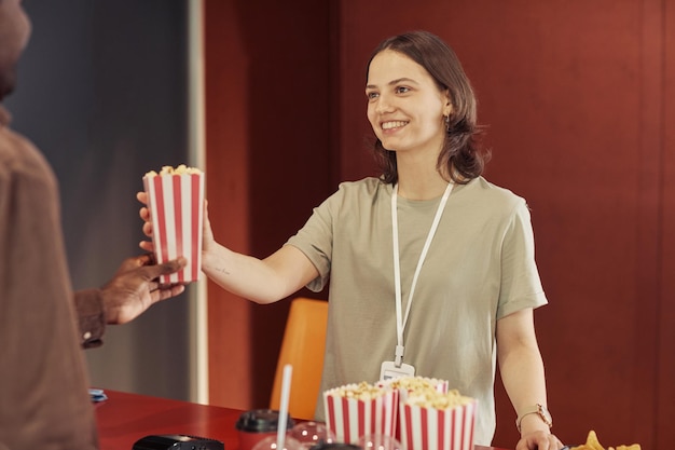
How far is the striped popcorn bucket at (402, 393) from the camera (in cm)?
231.9
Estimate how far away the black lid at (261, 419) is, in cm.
218.6
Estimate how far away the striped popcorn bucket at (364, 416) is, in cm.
224.7
